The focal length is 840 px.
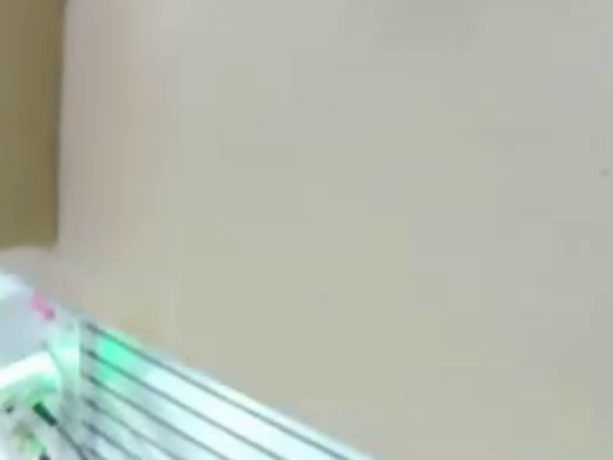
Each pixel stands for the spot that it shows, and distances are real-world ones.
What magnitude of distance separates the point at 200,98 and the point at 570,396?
27.6 centimetres

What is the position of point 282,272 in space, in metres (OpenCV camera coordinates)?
(-0.014, 0.024, 0.471)

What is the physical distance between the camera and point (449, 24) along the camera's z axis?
379mm

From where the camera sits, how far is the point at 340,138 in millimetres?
431

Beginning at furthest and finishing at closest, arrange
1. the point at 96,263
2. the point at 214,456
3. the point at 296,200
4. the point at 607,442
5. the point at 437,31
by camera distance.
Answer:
1. the point at 214,456
2. the point at 96,263
3. the point at 296,200
4. the point at 437,31
5. the point at 607,442

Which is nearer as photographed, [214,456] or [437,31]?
[437,31]

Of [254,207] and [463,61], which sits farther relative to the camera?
[254,207]

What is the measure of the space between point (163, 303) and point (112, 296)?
0.060 metres

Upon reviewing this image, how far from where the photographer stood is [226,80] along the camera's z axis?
48.5 cm

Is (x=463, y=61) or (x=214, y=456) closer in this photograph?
(x=463, y=61)

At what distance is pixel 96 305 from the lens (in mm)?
609

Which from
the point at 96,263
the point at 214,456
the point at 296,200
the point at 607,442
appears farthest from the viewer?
the point at 214,456

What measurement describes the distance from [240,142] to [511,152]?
0.174 metres

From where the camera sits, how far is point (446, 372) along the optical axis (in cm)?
40.2

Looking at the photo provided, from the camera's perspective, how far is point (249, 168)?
0.479 metres

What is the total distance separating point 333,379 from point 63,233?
275mm

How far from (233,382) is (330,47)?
0.211 metres

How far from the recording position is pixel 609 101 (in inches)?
12.99

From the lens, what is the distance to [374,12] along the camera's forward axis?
408mm

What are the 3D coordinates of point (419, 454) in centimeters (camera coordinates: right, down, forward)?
(5.6, 11.4, 42.0)

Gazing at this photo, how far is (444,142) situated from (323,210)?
0.084 m

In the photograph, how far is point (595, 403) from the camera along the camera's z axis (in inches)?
13.71

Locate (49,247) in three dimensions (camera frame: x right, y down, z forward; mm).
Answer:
(-201, 11, 643)
